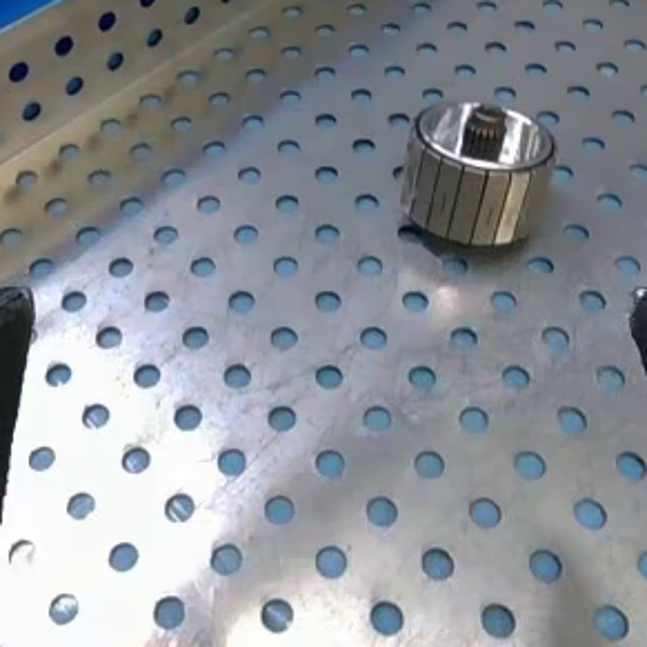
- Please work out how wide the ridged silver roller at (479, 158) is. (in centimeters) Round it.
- 3 centimeters
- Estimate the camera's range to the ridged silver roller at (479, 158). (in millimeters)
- 214 millimeters
